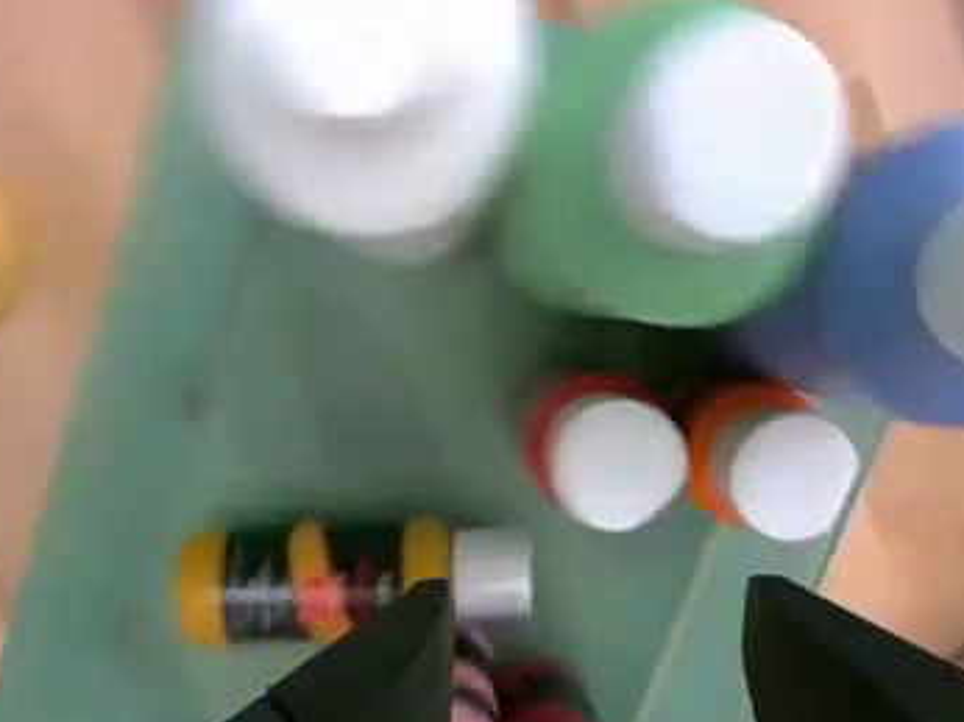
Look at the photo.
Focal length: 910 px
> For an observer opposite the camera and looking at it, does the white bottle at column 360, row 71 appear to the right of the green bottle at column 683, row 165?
yes
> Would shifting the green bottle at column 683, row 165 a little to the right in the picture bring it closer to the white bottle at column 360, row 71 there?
no
